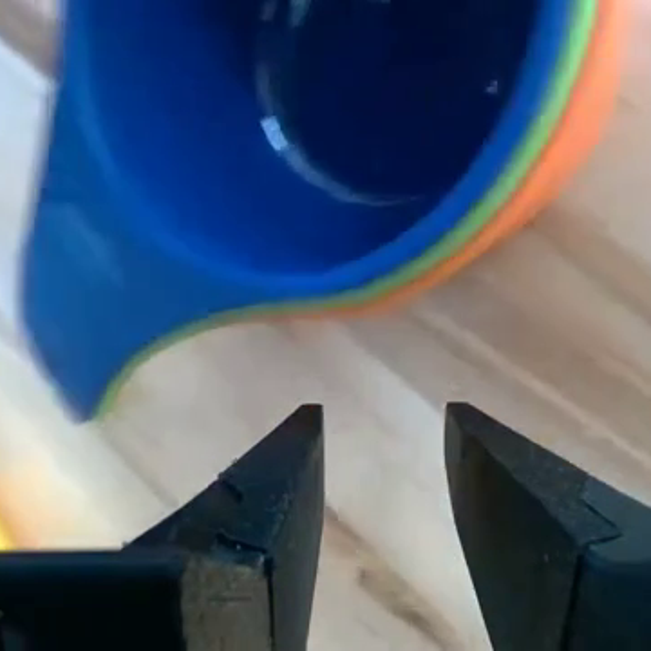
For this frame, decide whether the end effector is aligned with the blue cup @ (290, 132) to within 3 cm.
no
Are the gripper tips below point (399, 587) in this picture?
no
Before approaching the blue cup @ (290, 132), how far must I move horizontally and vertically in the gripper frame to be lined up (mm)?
20 left and 51 up
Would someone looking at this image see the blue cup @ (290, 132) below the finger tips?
no
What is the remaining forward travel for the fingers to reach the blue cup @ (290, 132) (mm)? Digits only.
38
